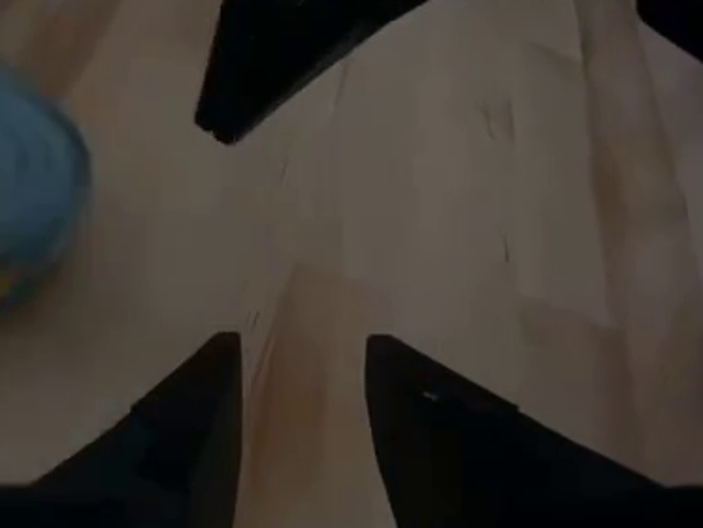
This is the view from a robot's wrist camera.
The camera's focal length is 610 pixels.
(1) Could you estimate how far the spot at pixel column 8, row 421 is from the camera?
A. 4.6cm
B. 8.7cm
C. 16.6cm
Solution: C
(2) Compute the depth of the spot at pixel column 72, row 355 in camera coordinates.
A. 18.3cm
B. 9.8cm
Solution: A
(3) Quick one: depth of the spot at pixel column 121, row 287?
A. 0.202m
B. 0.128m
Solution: A
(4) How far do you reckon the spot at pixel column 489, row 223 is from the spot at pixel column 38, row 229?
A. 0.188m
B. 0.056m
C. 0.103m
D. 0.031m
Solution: A
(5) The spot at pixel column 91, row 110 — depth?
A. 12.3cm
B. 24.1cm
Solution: B
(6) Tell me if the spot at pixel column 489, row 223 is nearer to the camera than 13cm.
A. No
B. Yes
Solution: A
